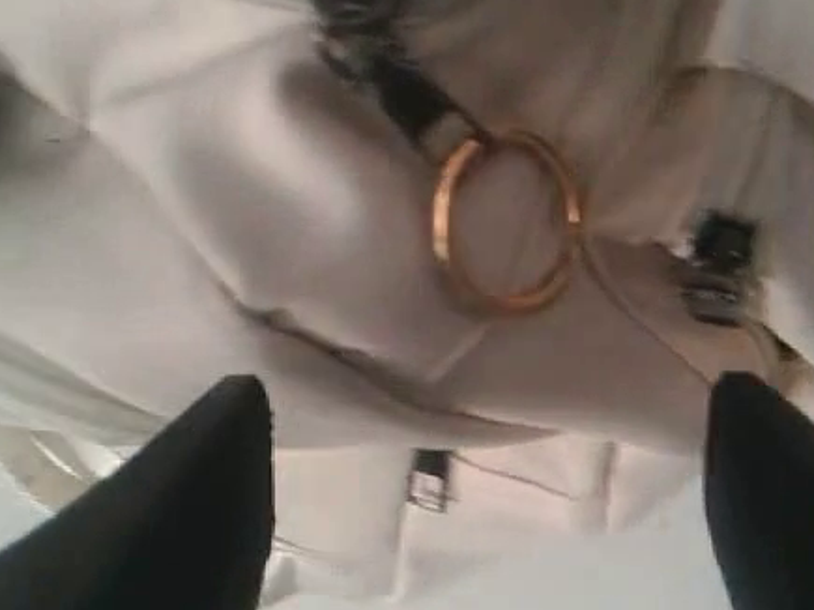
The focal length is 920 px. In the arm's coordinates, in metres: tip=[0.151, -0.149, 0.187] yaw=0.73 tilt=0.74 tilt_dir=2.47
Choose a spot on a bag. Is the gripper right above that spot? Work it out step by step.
Bag: pixel (481, 118)
Spot straight below the gripper: (552, 494)
Gap right in the image ≈ -0.001 m
Gap up in the image ≈ 0.048 m
Image right, in the arm's axes = (cos(yaw), sin(yaw)) = (cos(0.73), sin(0.73)) = (0.745, 0.667)
Image up, in the arm's axes = (-sin(yaw), cos(yaw)) = (-0.667, 0.745)
Move = gap right × image right + gap up × image up = -0.001 × (0.745, 0.667) + 0.048 × (-0.667, 0.745) = (-0.033, 0.035) m
New position = tip + move = (0.151, -0.149) + (-0.033, 0.035) = (0.118, -0.114) m
Length of the move = √((-0.033)² + 0.035²) = 0.048 m
Lined up (within 0.02 m)? 0.048 ≥ 0.02, so no
